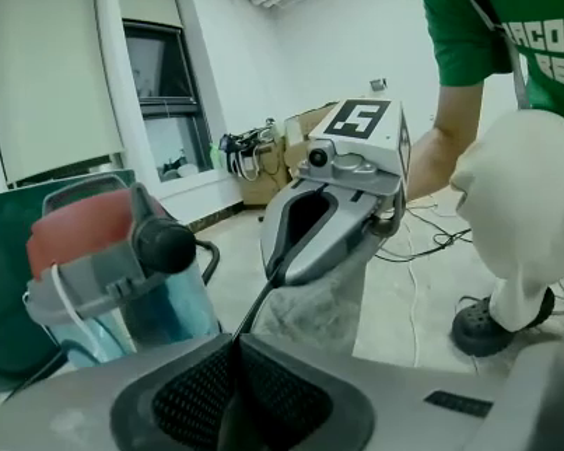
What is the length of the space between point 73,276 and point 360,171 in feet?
1.066

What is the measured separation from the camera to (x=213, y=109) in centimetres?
173.2

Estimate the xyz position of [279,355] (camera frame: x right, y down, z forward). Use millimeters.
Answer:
(1, 56, 84)

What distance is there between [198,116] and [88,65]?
1067 mm

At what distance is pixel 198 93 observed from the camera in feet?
5.652

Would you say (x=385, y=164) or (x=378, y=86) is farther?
(x=378, y=86)

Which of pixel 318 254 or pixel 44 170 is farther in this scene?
pixel 44 170

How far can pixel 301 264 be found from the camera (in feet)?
0.506

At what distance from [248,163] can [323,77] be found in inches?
70.65

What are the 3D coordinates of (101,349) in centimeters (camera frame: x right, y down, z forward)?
(-22.0, 16.1, 18.1)

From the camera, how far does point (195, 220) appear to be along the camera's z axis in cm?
151.5

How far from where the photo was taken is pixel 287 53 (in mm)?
2462

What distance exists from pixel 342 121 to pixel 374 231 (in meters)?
0.113

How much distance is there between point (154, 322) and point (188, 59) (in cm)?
232.1

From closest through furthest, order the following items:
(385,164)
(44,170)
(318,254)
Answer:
(318,254) → (385,164) → (44,170)

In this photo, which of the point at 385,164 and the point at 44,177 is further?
the point at 44,177

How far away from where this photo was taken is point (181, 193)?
4.616 ft

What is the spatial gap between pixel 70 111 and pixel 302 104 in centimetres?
260.0

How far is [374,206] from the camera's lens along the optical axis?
0.581ft

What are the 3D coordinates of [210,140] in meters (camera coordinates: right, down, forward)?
(-0.659, -0.828, 1.876)

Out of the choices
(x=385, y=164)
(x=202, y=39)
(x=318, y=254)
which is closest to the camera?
(x=318, y=254)

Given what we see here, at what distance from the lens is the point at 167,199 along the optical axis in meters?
1.311

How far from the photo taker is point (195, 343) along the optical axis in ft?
0.282
